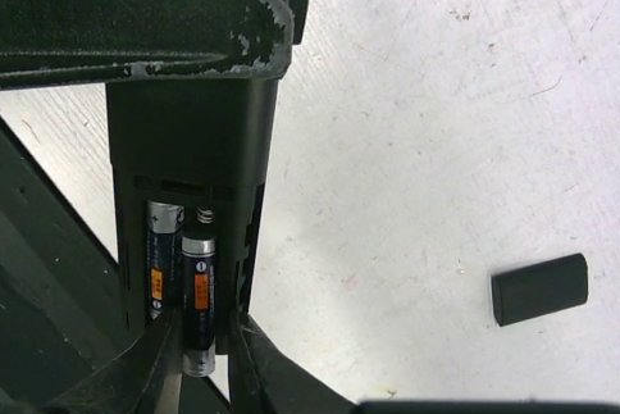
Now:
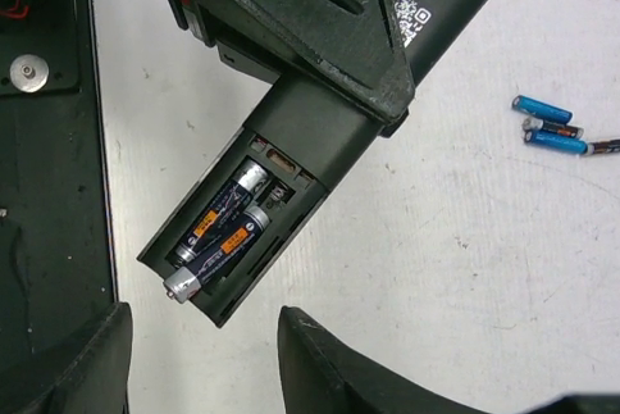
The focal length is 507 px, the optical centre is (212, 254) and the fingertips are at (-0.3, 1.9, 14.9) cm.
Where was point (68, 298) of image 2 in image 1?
[80, 295]
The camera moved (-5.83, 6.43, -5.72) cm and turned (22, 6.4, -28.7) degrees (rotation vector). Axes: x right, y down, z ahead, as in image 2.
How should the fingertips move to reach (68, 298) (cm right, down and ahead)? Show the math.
In image 1: (80, 295)
Lens distortion: small
With the camera's turn undone = (80, 295) rotated by (-22, -6.4, 28.7) degrees = (-51, 408)
Parallax in x = -51 - 68 = -119 px
Pixels from centre = -51 - 212 = -263 px
Depth = (focal length * move right - pixels from centre * move ahead) / parallax = (507 * (-5.83) - (-263) * (-5.72)) / (-119) = (-2955.81 - 1504.36) / (-119) = -4460.17 / (-119) = 37.5 cm
Right of the camera = (x - centre x) * depth / focal length = (68 - 212) * 37.5 / 507 = -10.7 cm
Down from the camera = (y - centre y) * depth / focal length = (298 - 254) * 37.5 / 507 = 3.3 cm
From the fingertips = (right, down, depth) - fingertips = (-10.7, 3.3, 37.5) - (-0.3, 1.9, 14.9) = (-10.4, 1.4, 22.6) cm
If I closed now, would that point be between the fingertips? no
